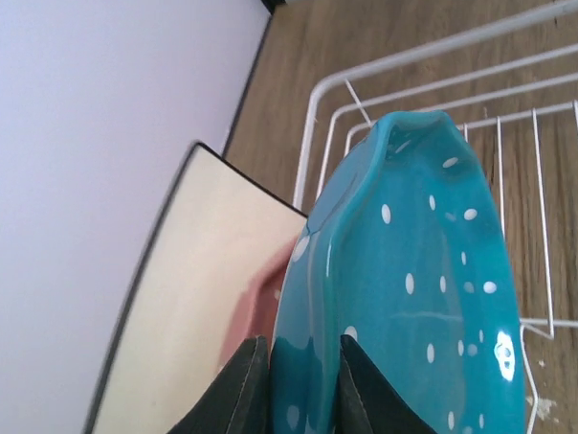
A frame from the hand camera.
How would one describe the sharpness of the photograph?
The image is somewhat soft, with little fine detail visible in places.
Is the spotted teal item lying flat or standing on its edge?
The spotted teal item is standing on its edge.
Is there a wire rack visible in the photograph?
Yes, there is.
how far away is the point at 191,112 from the blue plate located at 417,277
roughly 54.0 centimeters
